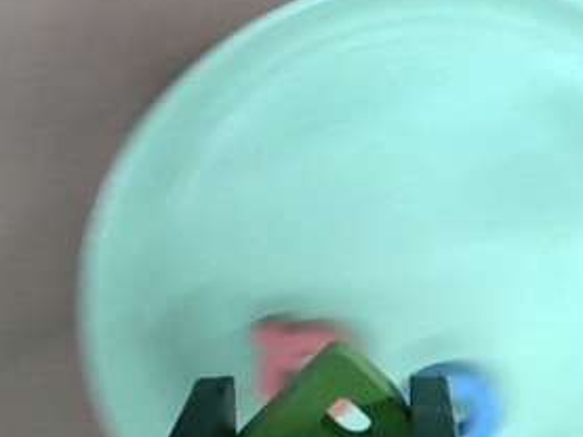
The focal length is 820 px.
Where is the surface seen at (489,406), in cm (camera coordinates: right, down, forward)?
(6.3, 5.9, 26.1)

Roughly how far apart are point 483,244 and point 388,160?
4.0cm

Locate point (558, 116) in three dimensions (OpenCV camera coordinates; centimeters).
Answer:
(7.9, -3.0, 23.3)

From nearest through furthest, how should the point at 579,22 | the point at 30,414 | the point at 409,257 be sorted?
the point at 579,22, the point at 409,257, the point at 30,414

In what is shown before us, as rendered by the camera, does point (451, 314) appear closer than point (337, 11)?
No

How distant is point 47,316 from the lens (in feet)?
0.876

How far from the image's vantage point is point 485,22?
0.220 m

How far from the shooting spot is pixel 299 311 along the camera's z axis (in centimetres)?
25.7

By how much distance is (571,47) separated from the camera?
22.0cm

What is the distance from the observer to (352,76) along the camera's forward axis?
0.762ft

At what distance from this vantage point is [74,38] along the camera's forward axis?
23.8 cm

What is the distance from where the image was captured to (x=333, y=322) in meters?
0.258

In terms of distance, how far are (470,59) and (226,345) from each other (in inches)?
4.51

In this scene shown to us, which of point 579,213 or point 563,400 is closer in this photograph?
point 579,213

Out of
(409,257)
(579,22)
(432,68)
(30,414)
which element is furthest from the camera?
(30,414)

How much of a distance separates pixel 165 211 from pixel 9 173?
0.168ft

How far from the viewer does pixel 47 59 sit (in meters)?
0.241

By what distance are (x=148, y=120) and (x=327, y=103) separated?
52 millimetres

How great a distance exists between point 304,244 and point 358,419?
0.278 feet

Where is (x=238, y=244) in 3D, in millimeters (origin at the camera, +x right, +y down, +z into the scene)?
(-15, 7, 251)

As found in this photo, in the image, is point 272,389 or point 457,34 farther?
point 272,389

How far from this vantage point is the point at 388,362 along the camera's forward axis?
261 millimetres

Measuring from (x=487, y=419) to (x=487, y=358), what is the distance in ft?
0.065
